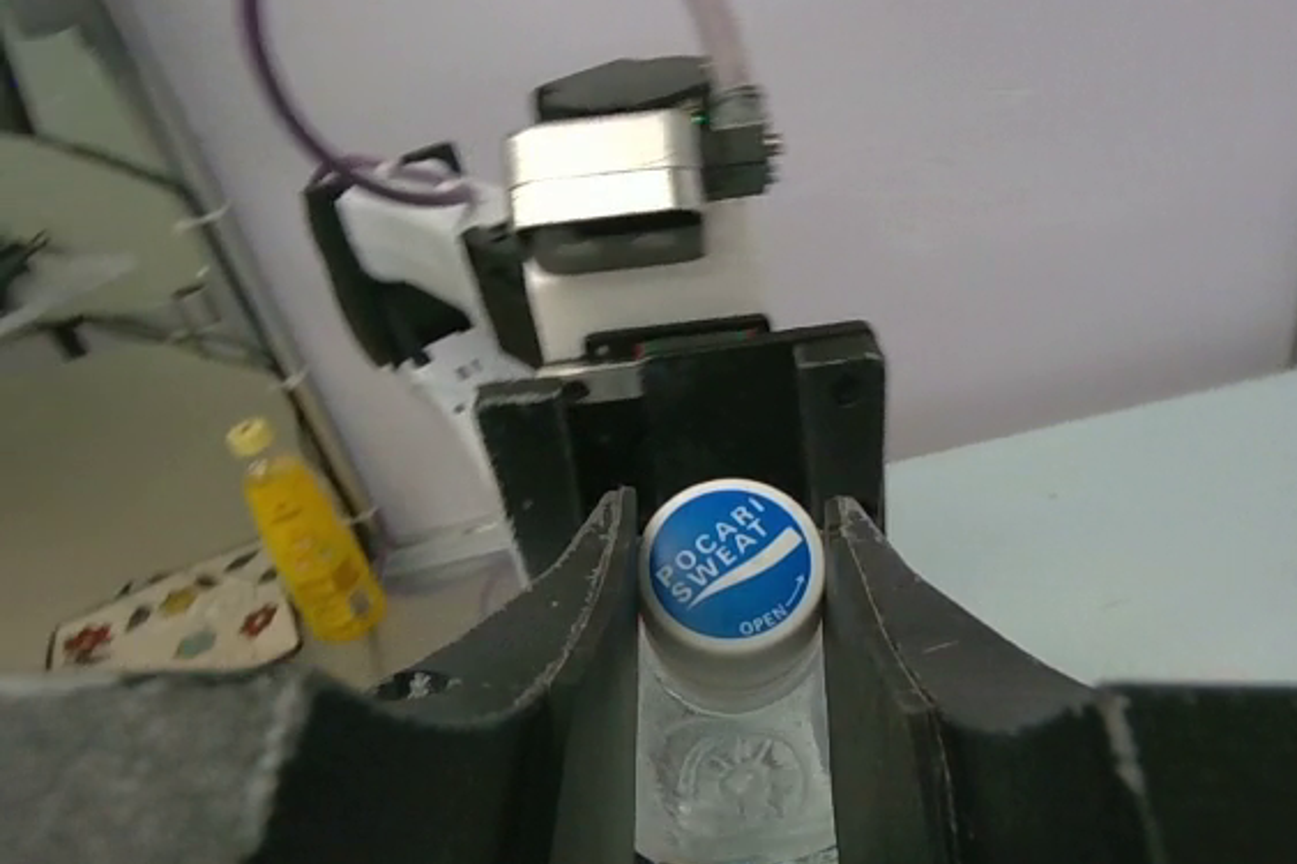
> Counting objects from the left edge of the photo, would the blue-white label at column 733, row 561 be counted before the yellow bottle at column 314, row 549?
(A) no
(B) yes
(A)
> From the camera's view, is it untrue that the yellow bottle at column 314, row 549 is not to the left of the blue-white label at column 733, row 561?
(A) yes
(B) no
(A)
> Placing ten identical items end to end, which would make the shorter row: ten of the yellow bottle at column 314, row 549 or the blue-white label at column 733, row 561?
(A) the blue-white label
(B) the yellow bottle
(A)
